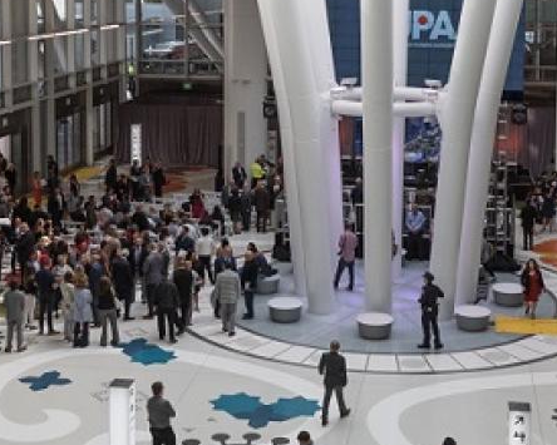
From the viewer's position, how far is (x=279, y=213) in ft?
98.5

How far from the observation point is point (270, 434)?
57.0 ft

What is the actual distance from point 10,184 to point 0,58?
13.5ft

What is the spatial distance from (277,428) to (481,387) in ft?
11.9

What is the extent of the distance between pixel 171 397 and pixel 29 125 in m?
20.1

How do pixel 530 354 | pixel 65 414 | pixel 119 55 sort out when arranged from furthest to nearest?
pixel 119 55 → pixel 530 354 → pixel 65 414

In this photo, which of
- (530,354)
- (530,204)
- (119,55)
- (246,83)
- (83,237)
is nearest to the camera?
(530,354)

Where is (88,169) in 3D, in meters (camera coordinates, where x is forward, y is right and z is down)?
(42.94, -6.24, -1.73)

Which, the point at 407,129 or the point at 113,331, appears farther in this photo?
the point at 407,129

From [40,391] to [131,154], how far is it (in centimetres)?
2687

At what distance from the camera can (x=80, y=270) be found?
22.0 m

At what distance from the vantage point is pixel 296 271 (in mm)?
25280

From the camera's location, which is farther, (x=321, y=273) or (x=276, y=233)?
(x=276, y=233)

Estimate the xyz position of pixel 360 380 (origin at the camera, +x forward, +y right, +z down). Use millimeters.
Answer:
(19927, 1259, 2421)

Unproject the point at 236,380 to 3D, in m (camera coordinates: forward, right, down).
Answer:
(19.88, -0.64, 2.41)

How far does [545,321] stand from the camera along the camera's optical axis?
2358cm

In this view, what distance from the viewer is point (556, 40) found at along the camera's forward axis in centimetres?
4500

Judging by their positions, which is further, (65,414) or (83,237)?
(83,237)

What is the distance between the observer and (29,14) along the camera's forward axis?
36650mm

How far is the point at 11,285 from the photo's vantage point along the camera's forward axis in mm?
21219

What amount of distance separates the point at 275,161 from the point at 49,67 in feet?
24.7

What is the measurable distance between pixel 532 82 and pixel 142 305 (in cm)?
2386

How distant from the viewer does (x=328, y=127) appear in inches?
964
